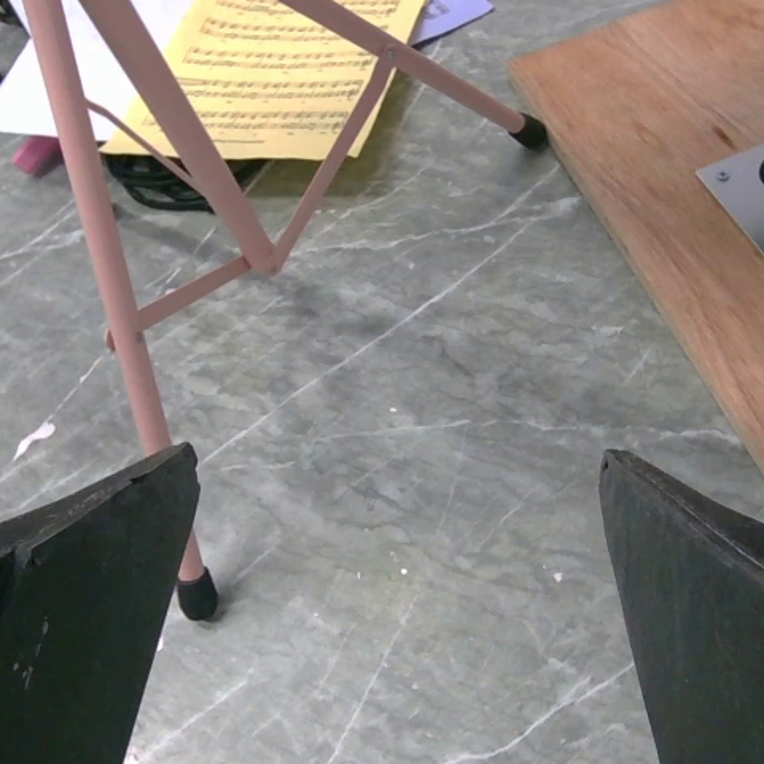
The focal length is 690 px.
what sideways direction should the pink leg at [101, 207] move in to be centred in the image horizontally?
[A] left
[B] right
B
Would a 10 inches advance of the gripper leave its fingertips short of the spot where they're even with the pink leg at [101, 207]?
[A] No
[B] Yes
A
